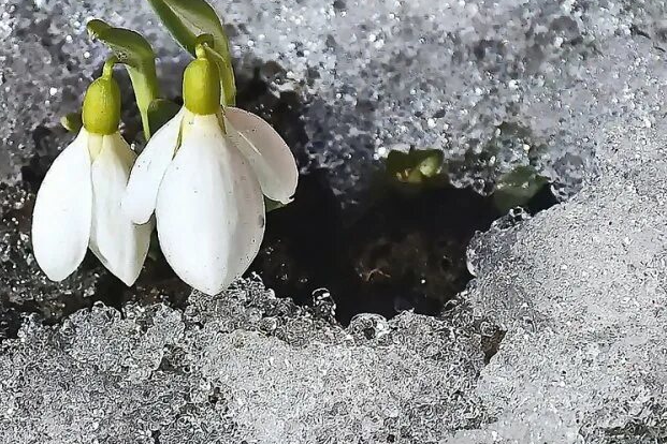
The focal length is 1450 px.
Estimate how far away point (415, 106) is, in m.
0.220
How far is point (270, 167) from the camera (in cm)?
18.5
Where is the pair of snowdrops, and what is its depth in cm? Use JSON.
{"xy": [163, 188], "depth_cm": 17.6}
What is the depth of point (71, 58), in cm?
22.2
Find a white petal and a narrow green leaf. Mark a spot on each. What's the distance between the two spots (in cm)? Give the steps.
White petal: pixel (208, 210), depth: about 17.4 cm
Narrow green leaf: pixel (193, 27), depth: about 19.3 cm
Gap in the image plane: about 2.5 cm
Depth gap = 19.3 - 17.4 = 1.9 cm
Distance = sqrt(gap in the image plane^2 + depth gap^2) = sqrt(2.5^2 + 1.9^2) = 3.1 cm
